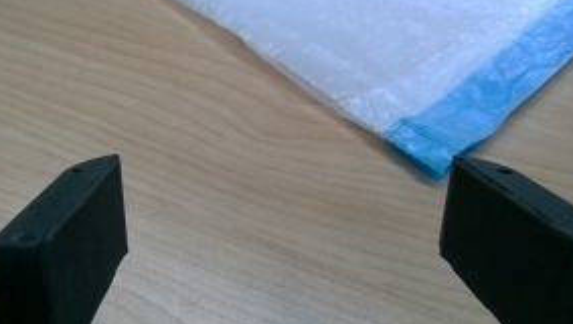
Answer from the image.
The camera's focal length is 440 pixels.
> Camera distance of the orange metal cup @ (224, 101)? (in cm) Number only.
can't see any orange metal cup
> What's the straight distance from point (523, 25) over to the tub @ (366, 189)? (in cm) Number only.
not found
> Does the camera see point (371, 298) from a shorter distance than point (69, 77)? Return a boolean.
true
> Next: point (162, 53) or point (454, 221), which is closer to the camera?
point (454, 221)
